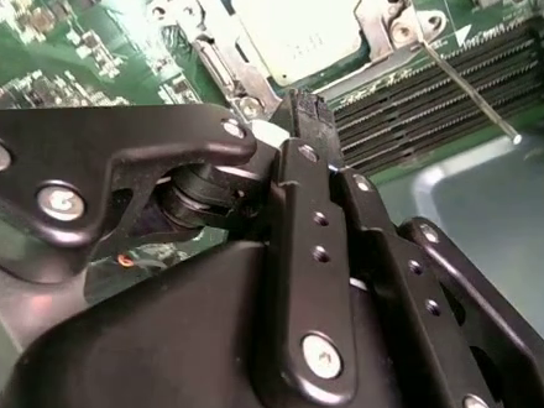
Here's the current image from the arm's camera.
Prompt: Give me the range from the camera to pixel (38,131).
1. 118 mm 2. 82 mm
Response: 2.

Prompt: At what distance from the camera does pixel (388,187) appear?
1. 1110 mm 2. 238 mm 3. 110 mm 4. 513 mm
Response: 2.

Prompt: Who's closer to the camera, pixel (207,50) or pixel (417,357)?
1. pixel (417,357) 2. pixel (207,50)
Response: 1.

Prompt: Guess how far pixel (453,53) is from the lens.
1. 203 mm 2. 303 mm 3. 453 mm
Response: 1.

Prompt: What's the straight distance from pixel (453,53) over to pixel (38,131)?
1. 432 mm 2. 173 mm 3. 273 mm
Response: 2.

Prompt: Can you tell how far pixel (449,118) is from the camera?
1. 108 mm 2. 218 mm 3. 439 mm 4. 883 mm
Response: 2.

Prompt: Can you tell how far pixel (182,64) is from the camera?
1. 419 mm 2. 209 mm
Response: 2.

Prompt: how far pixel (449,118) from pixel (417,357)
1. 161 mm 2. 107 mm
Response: 1.

